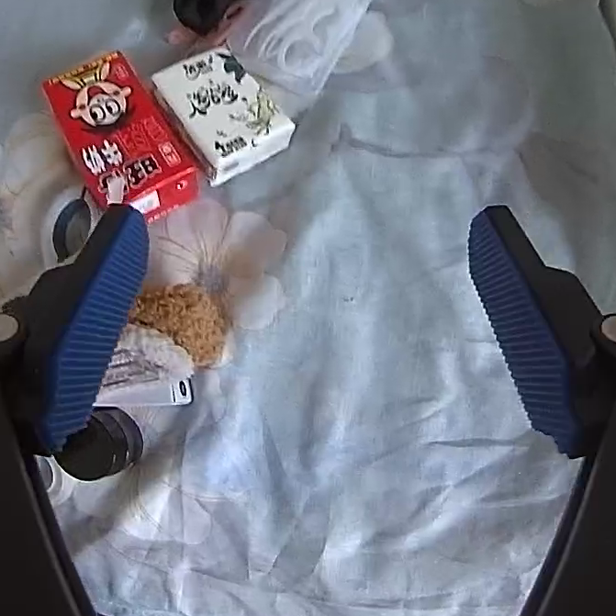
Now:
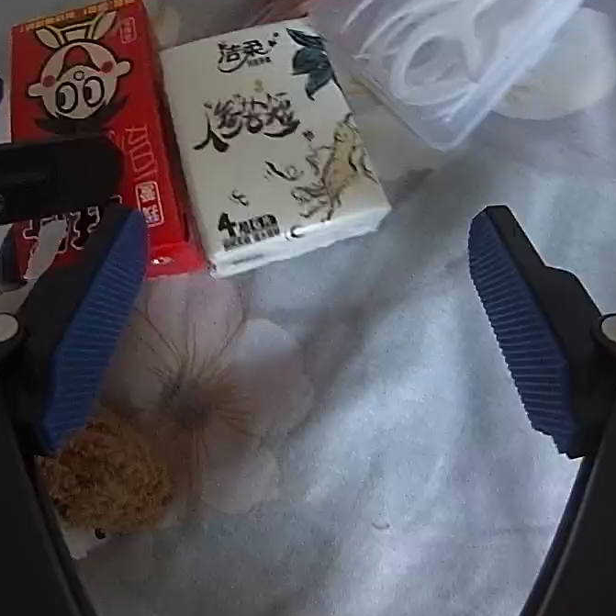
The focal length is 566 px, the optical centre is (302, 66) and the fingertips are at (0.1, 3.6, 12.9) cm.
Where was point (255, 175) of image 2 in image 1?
[225, 121]
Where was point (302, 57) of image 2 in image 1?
[227, 64]
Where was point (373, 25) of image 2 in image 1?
[260, 42]
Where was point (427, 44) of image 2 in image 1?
[291, 45]
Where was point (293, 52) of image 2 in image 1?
[222, 63]
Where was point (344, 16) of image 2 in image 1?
[243, 41]
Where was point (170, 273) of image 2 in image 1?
[180, 202]
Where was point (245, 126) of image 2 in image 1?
[211, 101]
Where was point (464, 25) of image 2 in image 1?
[308, 32]
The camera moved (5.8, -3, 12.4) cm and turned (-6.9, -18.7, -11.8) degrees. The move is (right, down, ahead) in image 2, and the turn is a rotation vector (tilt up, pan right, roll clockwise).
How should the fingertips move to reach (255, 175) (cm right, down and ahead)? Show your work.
Same point in image 1: (225, 121)
Lens distortion: small
Without the rotation = (225, 121) rotated by (6.9, 18.7, 11.8) degrees = (408, 55)
Disparity in x = 408 - 255 = 153 px
Pixels from centre = 408 - 302 = 106 px
Depth = (focal length * move right - pixels from centre * move ahead) / disparity = (566 * 5.8 - 106 * 12.4) / 153 = (3282.8 - 1314.4) / 153 = 1968.4 / 153 = 12.9 cm
Right of the camera = (x - centre x) * depth / focal length = (255 - 302) * 12.9 / 566 = -1.1 cm
Down from the camera = (y - centre y) * depth / focal length = (175 - 66) * 12.9 / 566 = 2.5 cm
From the fingertips = (right, down, depth) - fingertips = (-1.1, 2.5, 12.9) - (0.1, 3.6, 12.9) = (-1.2, -1.1, 0.0) cm
Is that point where the fingertips would close? maybe
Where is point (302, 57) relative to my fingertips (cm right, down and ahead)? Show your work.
Same point in image 1: (227, 64)
Lens distortion: small
Without the rotation = (227, 64) rotated by (6.9, 18.7, 11.8) degrees = (422, -1)
Disparity in x = 422 - 302 = 120 px
Pixels from centre = 422 - 302 = 120 px
Depth = (focal length * move right - pixels from centre * move ahead) / disparity = (566 * 5.8 - 120 * 12.4) / 120 = (3282.8 - 1488) / 120 = 1794.8 / 120 = 15.0 cm
Right of the camera = (x - centre x) * depth / focal length = (302 - 302) * 15.0 / 566 = 0.0 cm
Down from the camera = (y - centre y) * depth / focal length = (57 - 66) * 15.0 / 566 = -0.2 cm
From the fingertips = (right, down, depth) - fingertips = (0.0, -0.2, 15.0) - (0.1, 3.6, 12.9) = (-0.1, -3.8, 2.1) cm
Is that point where the fingertips would close? no
